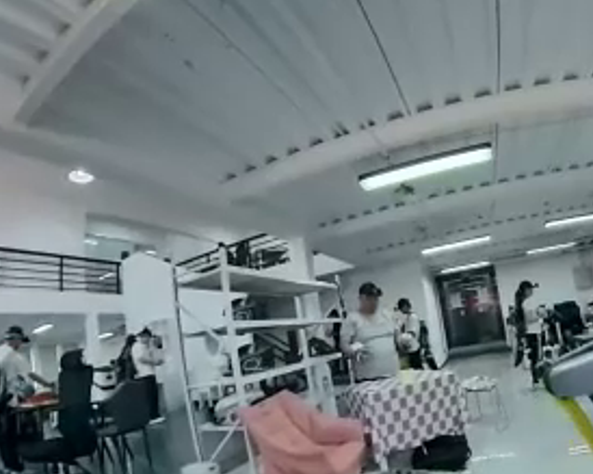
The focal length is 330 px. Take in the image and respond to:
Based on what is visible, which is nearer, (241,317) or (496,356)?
(241,317)

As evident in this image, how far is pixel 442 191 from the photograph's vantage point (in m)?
5.538

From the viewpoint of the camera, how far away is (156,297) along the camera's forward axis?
29.088 feet

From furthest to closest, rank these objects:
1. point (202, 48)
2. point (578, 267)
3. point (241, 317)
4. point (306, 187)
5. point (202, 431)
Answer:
1. point (578, 267)
2. point (306, 187)
3. point (241, 317)
4. point (202, 431)
5. point (202, 48)

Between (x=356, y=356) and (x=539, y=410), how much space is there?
3176 millimetres

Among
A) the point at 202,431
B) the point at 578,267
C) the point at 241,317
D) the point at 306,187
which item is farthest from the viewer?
the point at 578,267

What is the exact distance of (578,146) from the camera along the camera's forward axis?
153.70 inches

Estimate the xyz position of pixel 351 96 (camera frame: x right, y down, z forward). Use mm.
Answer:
(504, -1465, 3348)

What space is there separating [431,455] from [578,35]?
4.699 meters

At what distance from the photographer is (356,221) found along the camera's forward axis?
640.4cm

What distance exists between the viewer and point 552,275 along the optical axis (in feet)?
19.902

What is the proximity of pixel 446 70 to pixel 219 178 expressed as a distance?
310.7 centimetres

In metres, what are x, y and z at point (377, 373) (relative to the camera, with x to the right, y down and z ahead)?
(0.974, 1.730, 3.806)

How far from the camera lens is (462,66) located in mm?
2849

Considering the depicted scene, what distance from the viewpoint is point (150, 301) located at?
8.883m

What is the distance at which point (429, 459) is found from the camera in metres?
2.796

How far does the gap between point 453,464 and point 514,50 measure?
173.66 inches

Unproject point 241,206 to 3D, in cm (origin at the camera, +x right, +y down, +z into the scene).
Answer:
(-81.3, -45.0, 507.7)

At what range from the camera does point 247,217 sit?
5.322 m

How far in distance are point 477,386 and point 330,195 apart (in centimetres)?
377.5

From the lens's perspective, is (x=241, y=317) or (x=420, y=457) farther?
(x=241, y=317)

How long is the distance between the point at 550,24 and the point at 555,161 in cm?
311.3

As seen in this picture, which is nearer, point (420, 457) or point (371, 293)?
point (420, 457)
